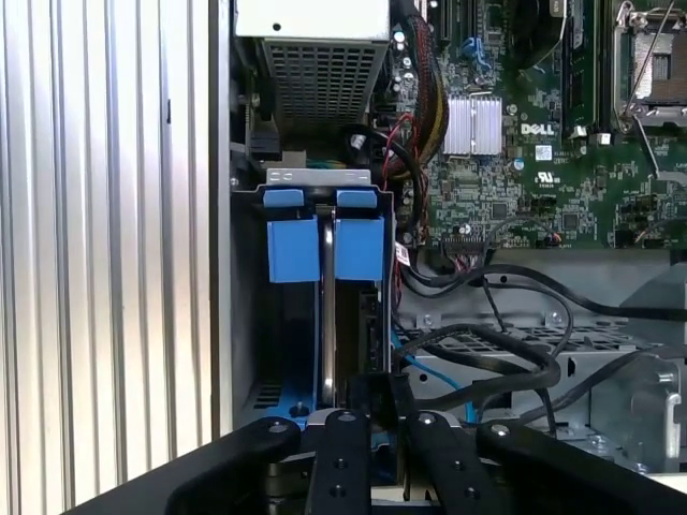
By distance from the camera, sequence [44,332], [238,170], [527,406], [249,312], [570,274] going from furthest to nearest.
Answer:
[570,274] > [44,332] > [527,406] > [249,312] > [238,170]

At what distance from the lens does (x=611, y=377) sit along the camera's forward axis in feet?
0.767

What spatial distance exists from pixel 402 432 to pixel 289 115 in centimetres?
20.8

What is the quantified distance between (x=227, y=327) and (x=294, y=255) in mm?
40

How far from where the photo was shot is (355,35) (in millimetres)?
171

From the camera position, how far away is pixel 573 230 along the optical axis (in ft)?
1.094

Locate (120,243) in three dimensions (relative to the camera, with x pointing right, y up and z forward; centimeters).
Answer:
(-16.9, 1.5, 32.1)

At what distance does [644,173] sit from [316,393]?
1.035ft

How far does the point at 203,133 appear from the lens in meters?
0.328

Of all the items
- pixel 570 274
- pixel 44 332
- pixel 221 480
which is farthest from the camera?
pixel 570 274

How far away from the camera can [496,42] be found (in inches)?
12.65

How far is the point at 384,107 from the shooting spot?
1.021 feet

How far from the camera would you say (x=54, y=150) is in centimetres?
31.5

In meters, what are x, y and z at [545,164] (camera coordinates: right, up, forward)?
(0.158, 0.077, 0.329)

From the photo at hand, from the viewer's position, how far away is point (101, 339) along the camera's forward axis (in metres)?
0.320

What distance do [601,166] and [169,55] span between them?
0.348m

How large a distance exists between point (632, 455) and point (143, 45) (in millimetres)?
416

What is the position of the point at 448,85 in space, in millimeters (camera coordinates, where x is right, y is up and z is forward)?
(80, 134, 319)

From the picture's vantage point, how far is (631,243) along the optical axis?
331 mm

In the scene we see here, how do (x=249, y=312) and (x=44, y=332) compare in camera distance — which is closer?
(x=249, y=312)

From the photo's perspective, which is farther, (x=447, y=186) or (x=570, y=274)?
(x=570, y=274)

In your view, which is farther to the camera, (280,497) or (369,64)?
(369,64)

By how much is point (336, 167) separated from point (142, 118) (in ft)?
0.572
